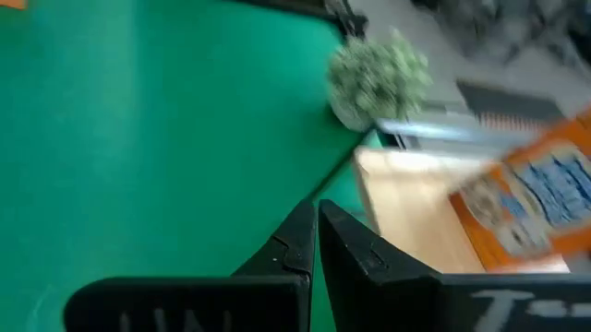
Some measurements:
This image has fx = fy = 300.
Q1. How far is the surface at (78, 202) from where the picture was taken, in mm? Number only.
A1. 293

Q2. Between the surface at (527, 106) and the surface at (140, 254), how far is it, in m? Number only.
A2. 3.534

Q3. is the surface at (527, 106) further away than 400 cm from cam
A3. No

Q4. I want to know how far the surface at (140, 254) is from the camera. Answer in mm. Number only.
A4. 289

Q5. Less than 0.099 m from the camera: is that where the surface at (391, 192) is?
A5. No

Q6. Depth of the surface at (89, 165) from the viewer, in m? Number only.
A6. 0.316

